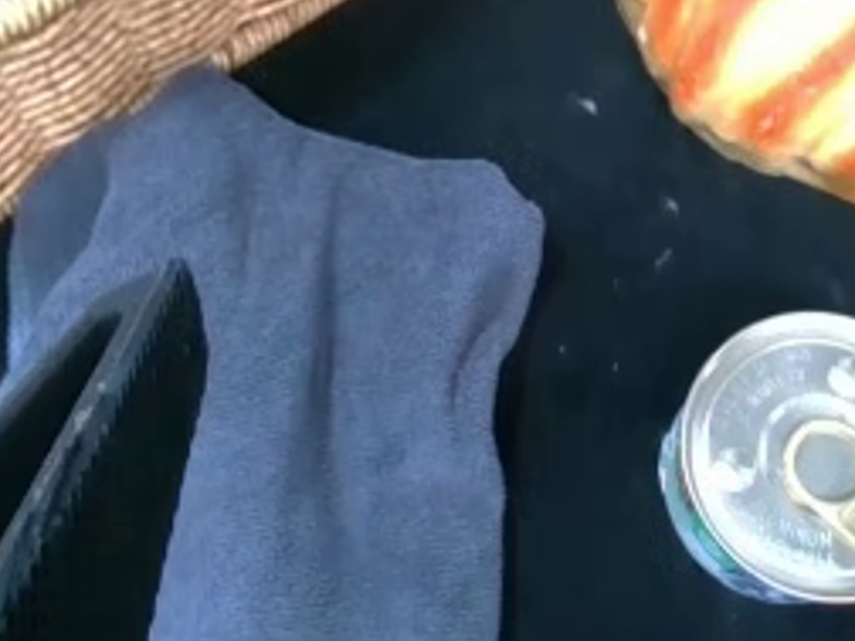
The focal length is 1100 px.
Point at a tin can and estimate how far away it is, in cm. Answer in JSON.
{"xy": [815, 452], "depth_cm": 24.9}
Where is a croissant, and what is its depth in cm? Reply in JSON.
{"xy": [822, 72], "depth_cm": 28.3}
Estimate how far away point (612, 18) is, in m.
0.323
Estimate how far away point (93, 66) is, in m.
0.264
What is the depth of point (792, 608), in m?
0.270
